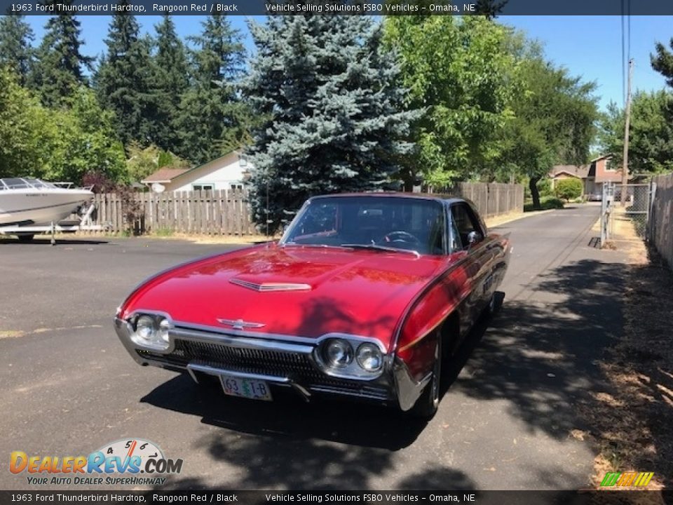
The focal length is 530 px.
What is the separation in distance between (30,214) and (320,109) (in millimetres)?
9856

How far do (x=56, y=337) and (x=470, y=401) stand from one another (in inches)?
179

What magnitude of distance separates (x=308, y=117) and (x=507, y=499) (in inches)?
463

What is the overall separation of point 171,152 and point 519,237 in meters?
53.2

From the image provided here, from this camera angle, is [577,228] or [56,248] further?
[577,228]

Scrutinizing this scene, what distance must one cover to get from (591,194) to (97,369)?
78.4 meters

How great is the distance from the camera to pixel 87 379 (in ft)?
15.1

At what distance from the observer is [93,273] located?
33.3ft

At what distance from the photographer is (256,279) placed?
3.63 metres

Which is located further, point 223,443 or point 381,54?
point 381,54

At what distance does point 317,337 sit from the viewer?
301 centimetres

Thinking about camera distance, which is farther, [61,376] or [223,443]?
[61,376]

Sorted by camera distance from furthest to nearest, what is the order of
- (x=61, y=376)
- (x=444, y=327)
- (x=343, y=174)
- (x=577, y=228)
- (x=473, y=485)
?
(x=577, y=228), (x=343, y=174), (x=61, y=376), (x=444, y=327), (x=473, y=485)

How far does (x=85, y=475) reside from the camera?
309 cm

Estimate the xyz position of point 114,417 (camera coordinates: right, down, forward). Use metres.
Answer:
(-1.61, 1.19, 3.82)

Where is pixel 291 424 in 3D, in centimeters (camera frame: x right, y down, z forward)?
(-32, 121, 371)

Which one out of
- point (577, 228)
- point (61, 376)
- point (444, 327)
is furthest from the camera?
point (577, 228)

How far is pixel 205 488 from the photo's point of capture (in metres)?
2.95

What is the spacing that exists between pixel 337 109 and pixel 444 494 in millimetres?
11275

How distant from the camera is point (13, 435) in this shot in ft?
11.6

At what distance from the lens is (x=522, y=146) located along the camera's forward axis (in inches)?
1435

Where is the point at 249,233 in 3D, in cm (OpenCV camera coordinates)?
(-296, -65, 1789)

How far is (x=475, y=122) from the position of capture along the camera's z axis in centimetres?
1730
